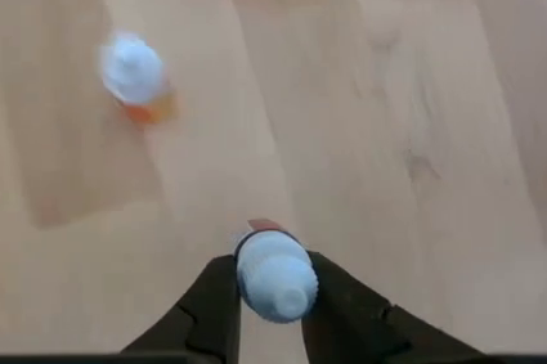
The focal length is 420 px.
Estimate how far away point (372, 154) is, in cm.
15.9
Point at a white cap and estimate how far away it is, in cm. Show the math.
Pixel: (130, 61)
Edges: (107, 46), (156, 95)
Span in the image = √((156 - 107)² + (95 - 46)²) = 69 px
Real span ≈ 1.9 cm
Distance from the camera = focal length · real span / span in the image = 420 · 1.9 / 69 = 11.6 cm
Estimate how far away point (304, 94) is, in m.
0.159
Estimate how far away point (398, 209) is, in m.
0.158
